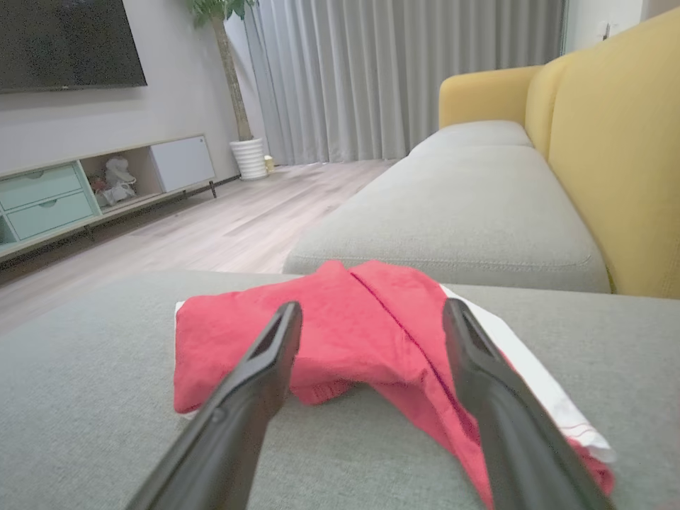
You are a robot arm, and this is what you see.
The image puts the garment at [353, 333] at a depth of 225 millimeters.
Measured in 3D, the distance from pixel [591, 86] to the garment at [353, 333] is 878 millimeters.
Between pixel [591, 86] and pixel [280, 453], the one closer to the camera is pixel [280, 453].
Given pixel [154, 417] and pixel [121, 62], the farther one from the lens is pixel [121, 62].
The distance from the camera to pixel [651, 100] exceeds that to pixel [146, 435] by 197 millimeters.
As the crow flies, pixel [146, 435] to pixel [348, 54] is 3958 millimeters.
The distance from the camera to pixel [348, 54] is 3592 millimeters.
